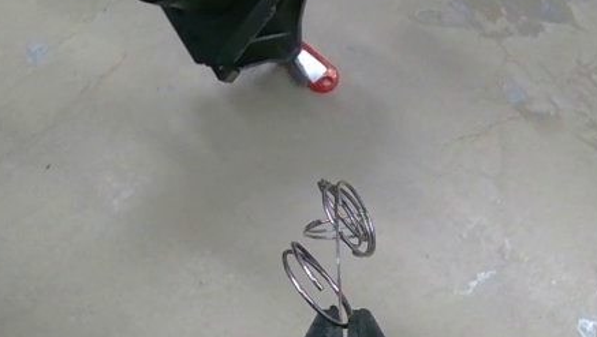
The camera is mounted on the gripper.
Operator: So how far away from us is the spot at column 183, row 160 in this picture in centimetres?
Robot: 39.5
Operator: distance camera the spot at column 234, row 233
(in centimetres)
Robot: 37.6
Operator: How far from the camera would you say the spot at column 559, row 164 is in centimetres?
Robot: 38.3
